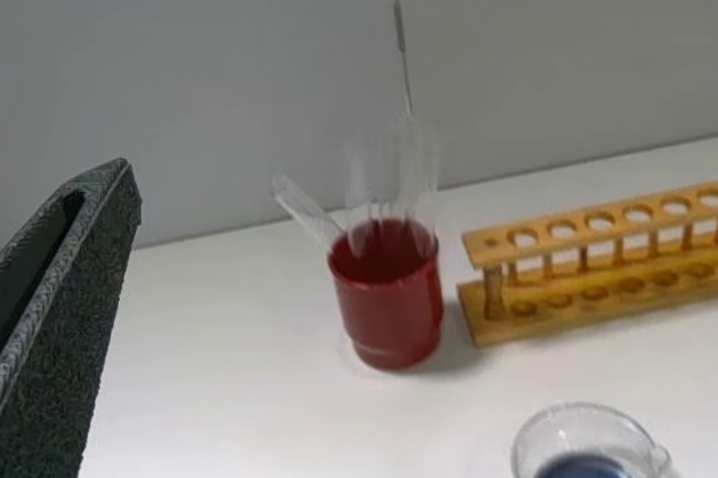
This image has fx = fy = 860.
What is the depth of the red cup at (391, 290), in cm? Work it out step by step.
Real span ~ 11.0 cm
Opposite edges: (374, 222), (411, 365)
Apparent span = sqrt((411 - 374)**2 + (365 - 222)**2) = 148 px
Distance = focal length * real span / apparent span = 860 * 11.0 / 148 = 63.9 cm
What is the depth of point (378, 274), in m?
0.662
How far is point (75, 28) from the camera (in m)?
0.698
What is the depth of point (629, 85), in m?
0.803
